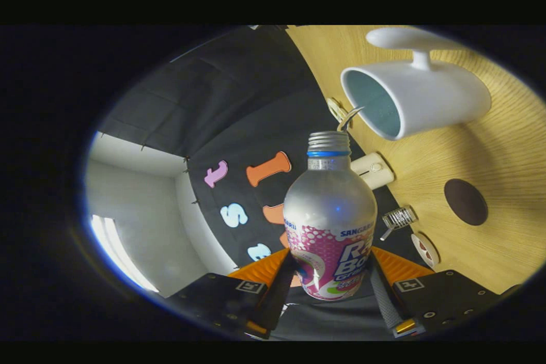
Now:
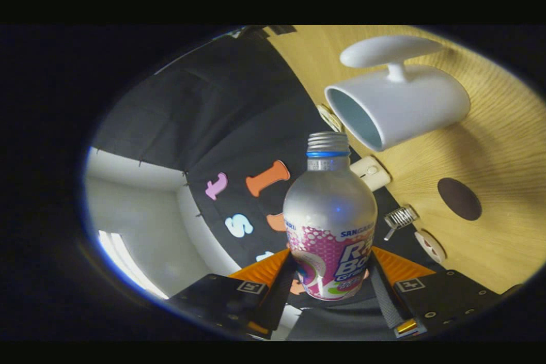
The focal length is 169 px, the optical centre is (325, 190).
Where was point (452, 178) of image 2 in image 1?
[462, 179]
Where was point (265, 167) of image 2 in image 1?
[267, 157]
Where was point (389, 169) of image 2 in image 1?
[394, 167]
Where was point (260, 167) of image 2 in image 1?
[262, 157]
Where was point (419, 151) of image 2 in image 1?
[429, 150]
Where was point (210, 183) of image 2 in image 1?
[210, 171]
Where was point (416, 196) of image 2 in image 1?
[418, 197]
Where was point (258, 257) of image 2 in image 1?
[250, 250]
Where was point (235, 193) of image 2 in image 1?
[234, 182]
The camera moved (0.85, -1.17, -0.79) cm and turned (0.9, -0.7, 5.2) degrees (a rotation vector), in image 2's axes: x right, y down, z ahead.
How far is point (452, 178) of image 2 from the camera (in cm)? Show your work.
In image 1: (462, 179)
Lens distortion: too large to triangulate
Depth by eye: about 16.8 cm
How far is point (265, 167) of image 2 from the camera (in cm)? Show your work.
In image 1: (267, 157)
Lens distortion: too large to triangulate
Depth by eye: about 81.0 cm
